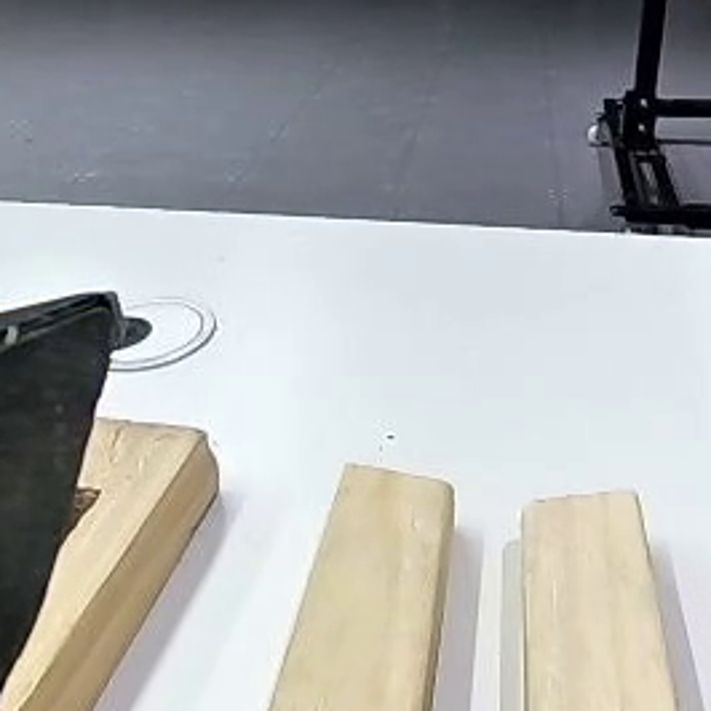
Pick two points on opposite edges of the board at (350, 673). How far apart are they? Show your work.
Physical span ≈ 3.6 cm
Edges: (282, 665), (430, 684)
Span in pixels = √((430 − 282)² + (684 − 665)²) = 149 px
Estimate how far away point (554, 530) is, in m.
0.233
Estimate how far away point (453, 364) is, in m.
0.342
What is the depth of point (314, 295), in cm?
39.7
